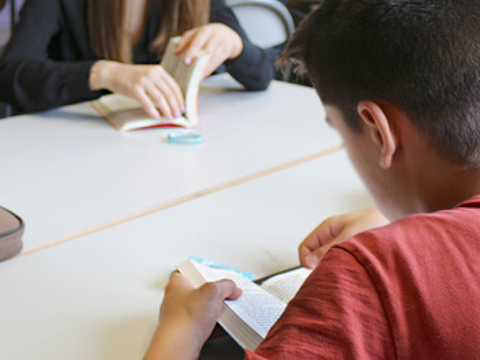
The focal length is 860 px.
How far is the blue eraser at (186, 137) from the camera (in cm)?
178.4
